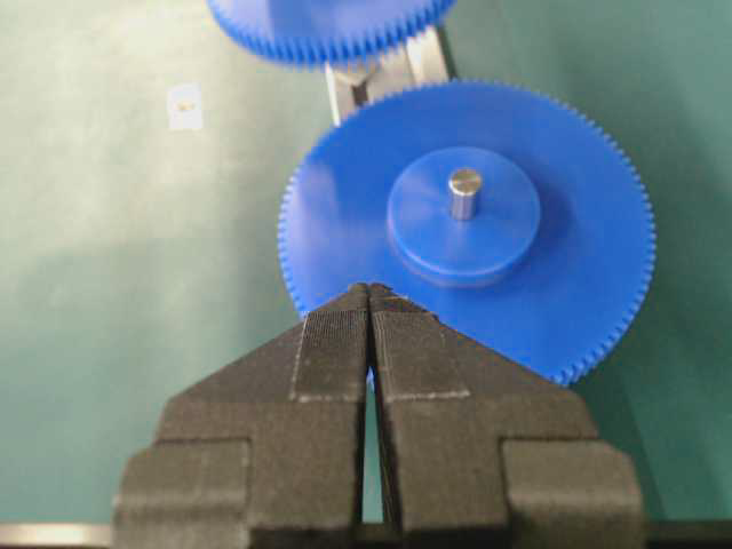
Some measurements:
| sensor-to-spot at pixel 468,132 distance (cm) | 31 |
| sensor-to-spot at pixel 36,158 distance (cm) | 37 |
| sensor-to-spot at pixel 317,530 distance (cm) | 8 |
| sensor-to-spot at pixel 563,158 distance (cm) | 29 |
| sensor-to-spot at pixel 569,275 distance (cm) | 28 |
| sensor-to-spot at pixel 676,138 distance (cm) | 35 |
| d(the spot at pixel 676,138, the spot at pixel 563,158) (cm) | 9 |
